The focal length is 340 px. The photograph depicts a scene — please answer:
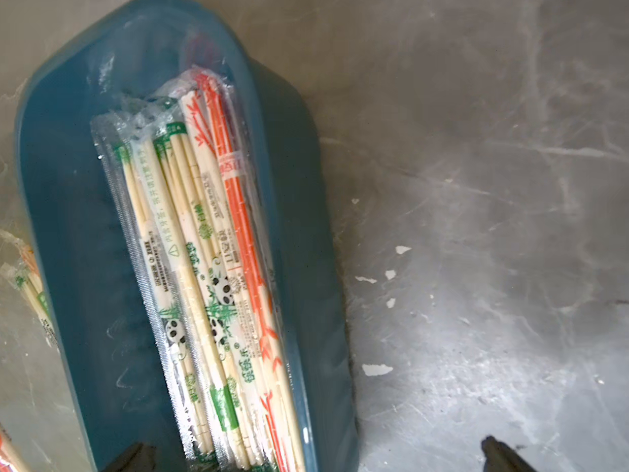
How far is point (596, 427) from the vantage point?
135mm

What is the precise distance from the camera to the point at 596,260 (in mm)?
129

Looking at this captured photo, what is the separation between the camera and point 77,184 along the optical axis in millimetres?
201

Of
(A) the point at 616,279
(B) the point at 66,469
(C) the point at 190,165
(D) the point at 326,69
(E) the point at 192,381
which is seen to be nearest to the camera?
(A) the point at 616,279

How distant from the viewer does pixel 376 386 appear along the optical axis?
0.175 metres

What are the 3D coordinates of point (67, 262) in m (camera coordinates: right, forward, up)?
(-0.144, 0.194, -0.015)

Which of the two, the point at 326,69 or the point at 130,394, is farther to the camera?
the point at 130,394

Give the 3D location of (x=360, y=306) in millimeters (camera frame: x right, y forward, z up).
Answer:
(24, 173, -34)

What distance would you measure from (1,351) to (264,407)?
16.12 inches

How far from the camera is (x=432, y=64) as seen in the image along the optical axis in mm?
146

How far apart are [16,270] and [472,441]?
0.424m

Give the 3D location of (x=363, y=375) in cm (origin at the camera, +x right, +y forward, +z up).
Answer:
(2.6, 17.7, -6.9)

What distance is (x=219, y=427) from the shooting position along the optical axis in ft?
0.681

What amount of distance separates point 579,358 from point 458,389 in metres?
0.048

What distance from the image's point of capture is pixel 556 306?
136 mm

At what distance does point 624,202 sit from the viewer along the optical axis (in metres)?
0.124

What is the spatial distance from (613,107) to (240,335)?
0.182 m

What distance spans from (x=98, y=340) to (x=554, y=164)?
24.8 centimetres

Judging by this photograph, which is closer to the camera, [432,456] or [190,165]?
[432,456]

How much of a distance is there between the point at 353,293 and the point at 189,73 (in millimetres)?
130

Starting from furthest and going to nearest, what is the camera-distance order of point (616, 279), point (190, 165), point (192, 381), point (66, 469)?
1. point (66, 469)
2. point (192, 381)
3. point (190, 165)
4. point (616, 279)

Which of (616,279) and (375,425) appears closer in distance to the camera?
(616,279)

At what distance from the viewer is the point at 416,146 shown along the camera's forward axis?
0.500 ft
